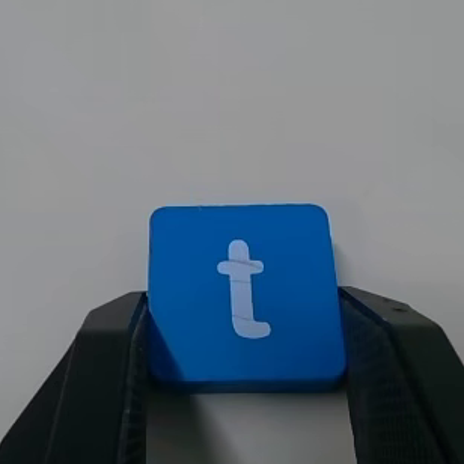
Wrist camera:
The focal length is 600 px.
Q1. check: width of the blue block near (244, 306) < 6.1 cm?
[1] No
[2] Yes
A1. 2

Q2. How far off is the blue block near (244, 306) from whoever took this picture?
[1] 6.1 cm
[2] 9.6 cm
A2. 2

